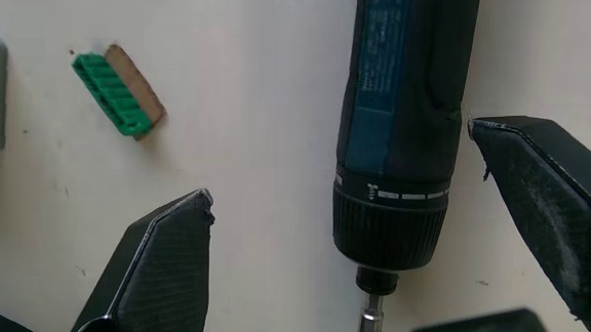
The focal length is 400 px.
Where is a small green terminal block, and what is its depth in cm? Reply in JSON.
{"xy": [115, 98], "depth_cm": 17.8}
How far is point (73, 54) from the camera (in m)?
0.194
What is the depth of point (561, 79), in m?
0.124
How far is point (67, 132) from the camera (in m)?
0.205
